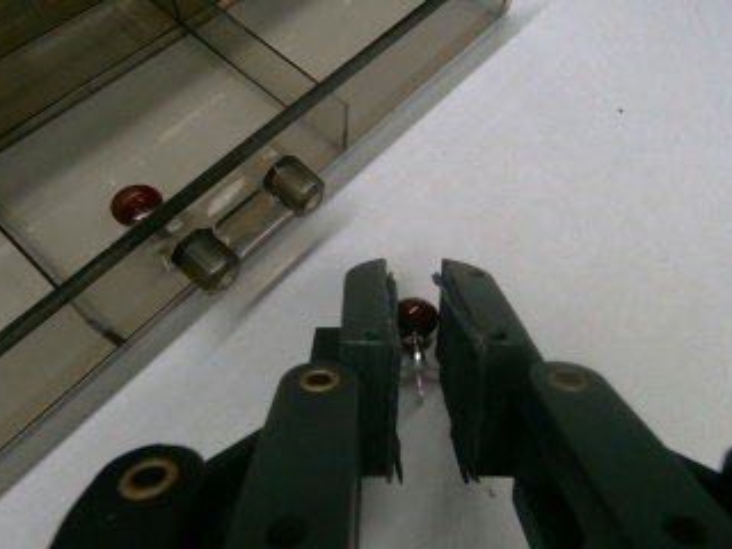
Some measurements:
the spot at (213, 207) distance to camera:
9.8 cm.
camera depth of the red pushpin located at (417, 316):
9.2 cm.
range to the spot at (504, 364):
7.1 cm.
